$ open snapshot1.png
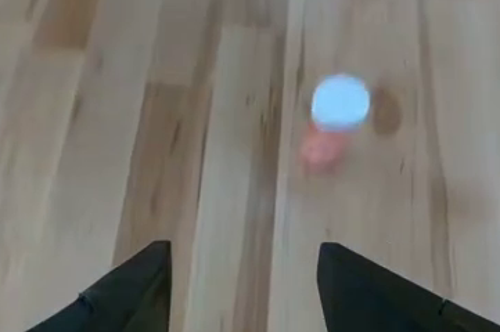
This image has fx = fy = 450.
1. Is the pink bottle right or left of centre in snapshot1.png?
right
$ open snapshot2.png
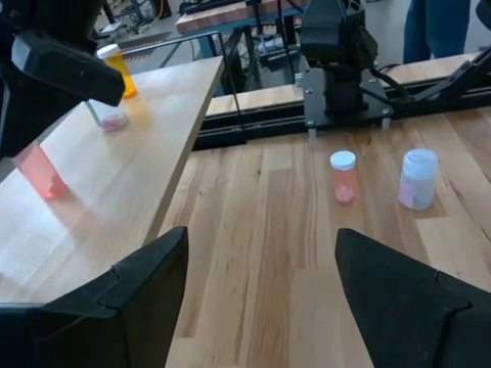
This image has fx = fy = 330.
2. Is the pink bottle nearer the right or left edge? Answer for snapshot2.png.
left
